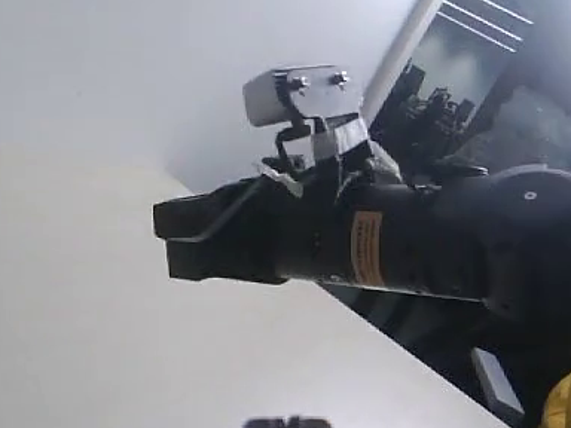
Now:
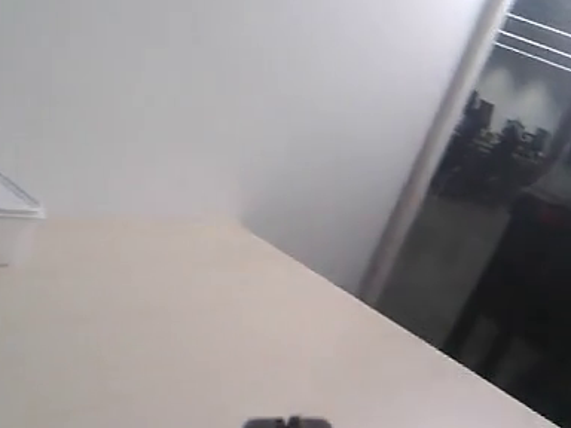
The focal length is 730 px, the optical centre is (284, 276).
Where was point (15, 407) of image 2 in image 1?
out of view
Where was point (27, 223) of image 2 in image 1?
out of view
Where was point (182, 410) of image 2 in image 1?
[95, 356]
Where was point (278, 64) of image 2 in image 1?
[213, 10]
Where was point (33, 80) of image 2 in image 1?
out of view
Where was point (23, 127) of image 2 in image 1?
out of view
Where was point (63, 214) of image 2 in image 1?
out of view
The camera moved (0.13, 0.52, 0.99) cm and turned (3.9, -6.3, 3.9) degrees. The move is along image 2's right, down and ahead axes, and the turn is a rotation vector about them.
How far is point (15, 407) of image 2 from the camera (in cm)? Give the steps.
Match in image 1: out of view, so can't triangulate
Depth by eye ~ 51.5 cm
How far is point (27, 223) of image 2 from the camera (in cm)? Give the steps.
Match in image 1: out of view, so can't triangulate
Depth by eye ~ 72.8 cm
